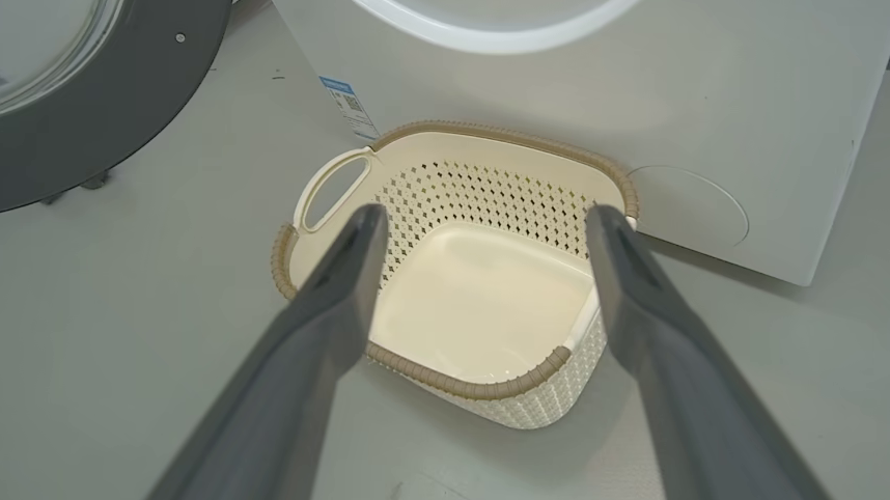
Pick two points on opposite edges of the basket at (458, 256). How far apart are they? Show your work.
Physical size ≈ 24.2 cm
Edges: (400, 374), (520, 134)
Size in pixels = √((520 − 400)² + (374 − 134)²) = 268 px
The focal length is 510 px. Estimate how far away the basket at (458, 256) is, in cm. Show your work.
Distance = focal length × physical size / size in pixels = 510 × 24.2 / 268 = 46.1 cm
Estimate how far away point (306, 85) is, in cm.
95.8
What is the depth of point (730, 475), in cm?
6.0
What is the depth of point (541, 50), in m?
0.40
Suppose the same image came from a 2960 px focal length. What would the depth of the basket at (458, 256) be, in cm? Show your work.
Distance = focal length × physical size / size in pixels = 2960 × 24.2 / 268 = 267.3 cm
